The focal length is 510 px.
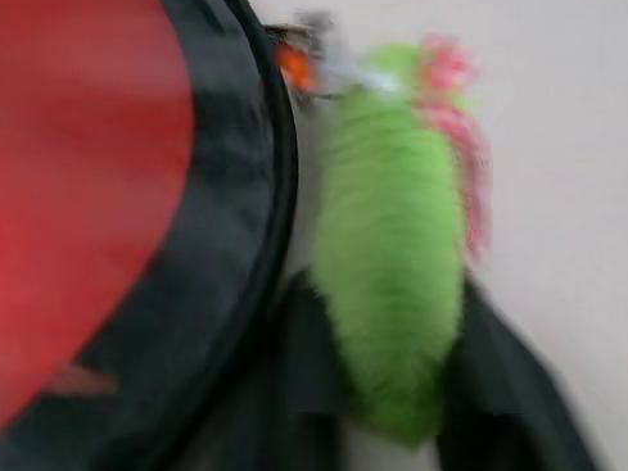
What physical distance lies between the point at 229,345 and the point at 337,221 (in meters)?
0.024

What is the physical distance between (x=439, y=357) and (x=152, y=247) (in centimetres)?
4.7

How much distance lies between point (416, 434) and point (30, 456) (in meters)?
0.052

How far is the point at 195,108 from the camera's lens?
9.5 cm

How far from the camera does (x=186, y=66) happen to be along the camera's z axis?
0.100 meters

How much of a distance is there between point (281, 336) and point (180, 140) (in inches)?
1.69

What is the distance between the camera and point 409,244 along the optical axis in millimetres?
69

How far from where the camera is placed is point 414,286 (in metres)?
0.068

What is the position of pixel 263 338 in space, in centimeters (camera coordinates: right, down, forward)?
(-0.7, 1.5, 7.4)

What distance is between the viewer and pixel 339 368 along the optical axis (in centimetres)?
6.6

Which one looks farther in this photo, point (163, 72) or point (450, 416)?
point (163, 72)

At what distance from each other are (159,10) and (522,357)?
0.096 meters

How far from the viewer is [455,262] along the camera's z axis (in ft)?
0.238

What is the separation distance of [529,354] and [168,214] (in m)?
0.059

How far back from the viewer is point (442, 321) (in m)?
0.067

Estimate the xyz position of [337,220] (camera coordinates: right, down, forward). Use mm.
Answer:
(3, -2, 75)

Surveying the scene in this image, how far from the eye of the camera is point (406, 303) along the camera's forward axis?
2.64 inches

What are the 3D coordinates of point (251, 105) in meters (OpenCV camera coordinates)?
(-0.012, -0.025, 0.098)

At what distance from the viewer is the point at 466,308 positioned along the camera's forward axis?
72 mm

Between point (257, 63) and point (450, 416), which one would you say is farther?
point (257, 63)

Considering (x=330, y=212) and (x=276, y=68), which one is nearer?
(x=330, y=212)
